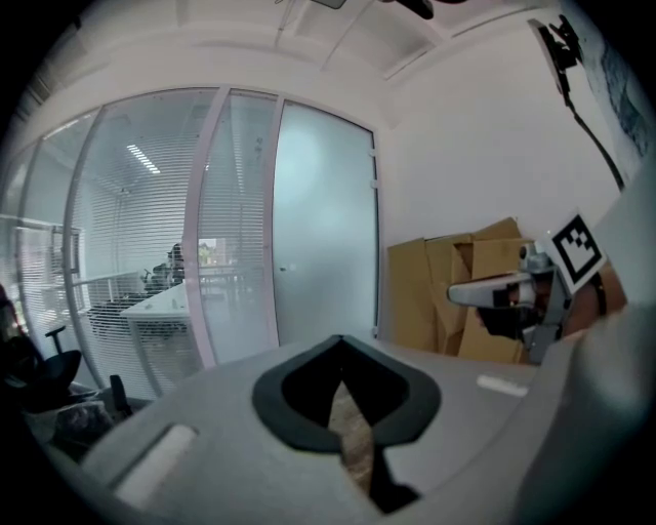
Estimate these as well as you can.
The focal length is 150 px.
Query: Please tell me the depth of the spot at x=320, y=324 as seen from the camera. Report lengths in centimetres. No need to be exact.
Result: 105 centimetres
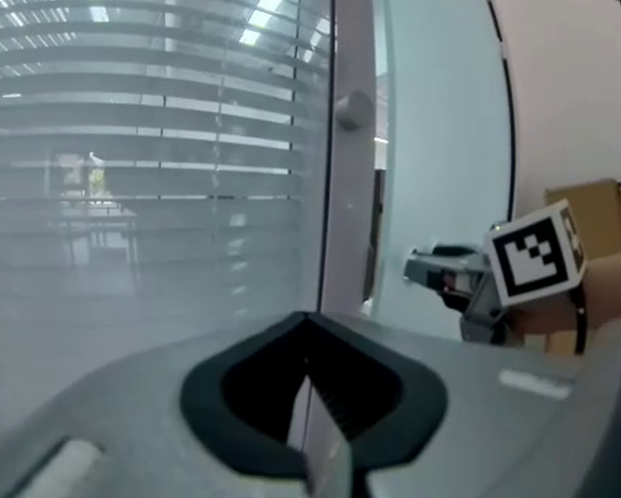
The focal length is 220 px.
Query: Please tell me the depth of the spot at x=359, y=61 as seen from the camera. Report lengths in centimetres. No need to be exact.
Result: 15 centimetres
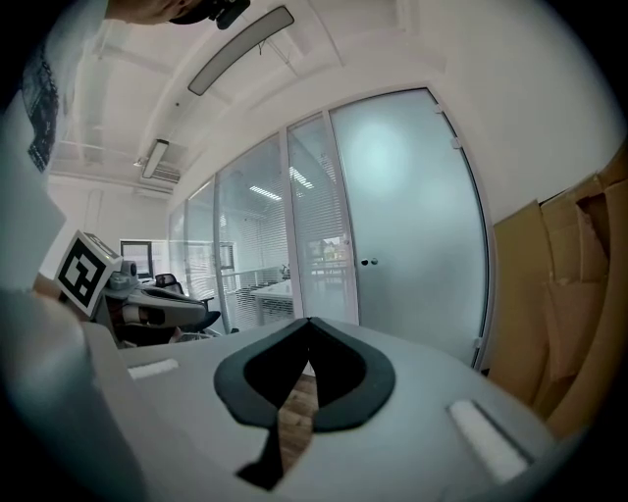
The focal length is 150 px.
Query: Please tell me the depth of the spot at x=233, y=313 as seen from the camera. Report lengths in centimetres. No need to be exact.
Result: 145 centimetres
